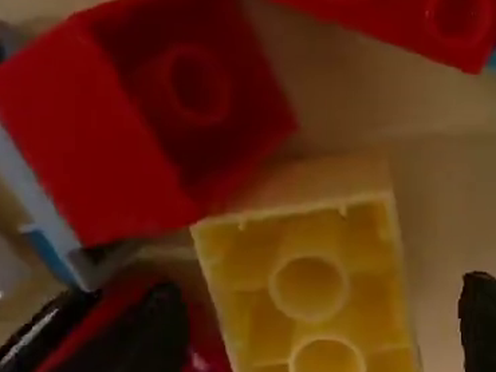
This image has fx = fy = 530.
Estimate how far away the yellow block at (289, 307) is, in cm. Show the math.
Real size ≈ 3.2 cm
Edge pixels: (218, 319), (405, 290)
Size in the image = sqrt((405 - 218)^2 + (319 - 290)^2) = 189 px
Depth = focal length * real size / size in the image = 530 * 3.2 / 189 = 9.0 cm
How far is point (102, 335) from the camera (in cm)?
7.0
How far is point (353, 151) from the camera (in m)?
0.107
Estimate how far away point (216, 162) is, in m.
0.088
